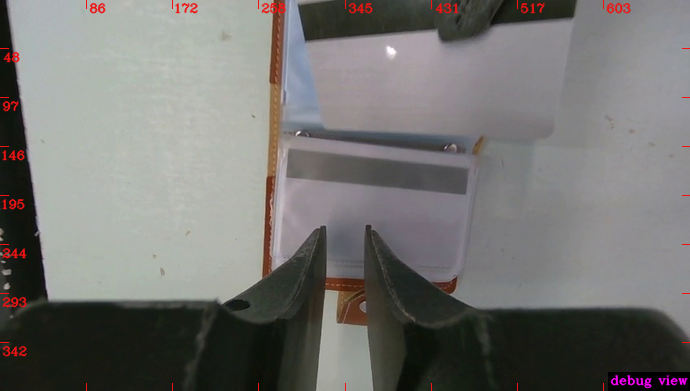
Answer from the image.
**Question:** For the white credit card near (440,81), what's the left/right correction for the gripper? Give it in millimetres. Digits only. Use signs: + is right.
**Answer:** +32

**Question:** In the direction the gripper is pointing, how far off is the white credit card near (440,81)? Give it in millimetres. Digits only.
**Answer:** 19

